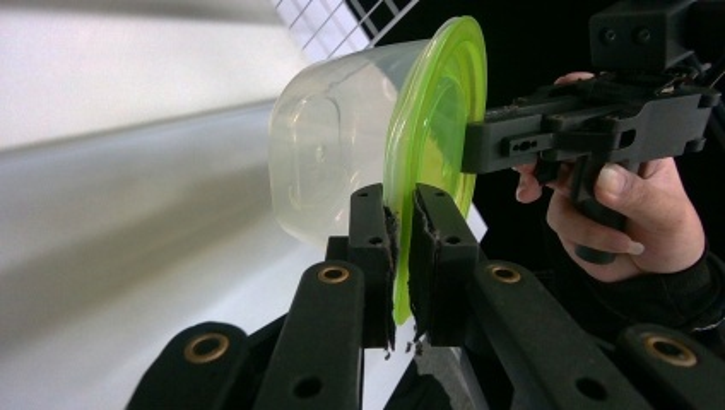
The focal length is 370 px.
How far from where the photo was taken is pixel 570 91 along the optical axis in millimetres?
217

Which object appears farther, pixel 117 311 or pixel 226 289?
pixel 226 289

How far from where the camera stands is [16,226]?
17.3cm

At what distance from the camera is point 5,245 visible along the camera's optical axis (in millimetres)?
168

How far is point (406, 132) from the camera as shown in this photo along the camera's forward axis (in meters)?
0.10

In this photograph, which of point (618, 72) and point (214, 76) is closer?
point (618, 72)

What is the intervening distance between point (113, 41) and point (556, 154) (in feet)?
0.88

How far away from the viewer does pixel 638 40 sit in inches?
7.59

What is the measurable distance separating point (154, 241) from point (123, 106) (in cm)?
8.4

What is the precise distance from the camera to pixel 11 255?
0.17 m

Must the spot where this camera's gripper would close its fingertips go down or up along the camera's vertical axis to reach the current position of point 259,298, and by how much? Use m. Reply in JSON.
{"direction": "down", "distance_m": 0.054}

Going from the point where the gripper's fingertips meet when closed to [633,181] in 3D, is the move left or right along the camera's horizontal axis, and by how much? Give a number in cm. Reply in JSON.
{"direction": "right", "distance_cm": 12.5}

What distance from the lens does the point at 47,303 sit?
169 millimetres

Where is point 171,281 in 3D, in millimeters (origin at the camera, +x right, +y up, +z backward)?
(-109, -43, -211)

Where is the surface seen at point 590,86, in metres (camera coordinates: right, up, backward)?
(0.130, 0.068, -0.209)

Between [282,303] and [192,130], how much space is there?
138mm

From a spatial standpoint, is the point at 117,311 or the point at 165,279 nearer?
the point at 117,311

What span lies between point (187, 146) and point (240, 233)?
70 millimetres

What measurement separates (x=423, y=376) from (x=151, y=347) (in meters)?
0.28

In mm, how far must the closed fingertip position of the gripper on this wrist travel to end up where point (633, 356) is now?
70

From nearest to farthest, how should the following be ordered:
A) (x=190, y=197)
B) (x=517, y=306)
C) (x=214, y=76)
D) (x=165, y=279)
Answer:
(x=517, y=306) → (x=165, y=279) → (x=190, y=197) → (x=214, y=76)

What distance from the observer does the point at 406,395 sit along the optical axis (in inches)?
14.35

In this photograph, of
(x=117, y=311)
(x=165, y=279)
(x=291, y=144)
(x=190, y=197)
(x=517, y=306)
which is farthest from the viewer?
(x=190, y=197)

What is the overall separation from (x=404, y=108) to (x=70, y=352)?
18.4cm

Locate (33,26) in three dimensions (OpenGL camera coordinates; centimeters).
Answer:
(-18.1, 9.8, -20.3)

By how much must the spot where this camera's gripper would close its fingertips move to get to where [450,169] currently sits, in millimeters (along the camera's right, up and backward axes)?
(32, 24, -64)

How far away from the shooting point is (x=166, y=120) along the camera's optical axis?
0.24m
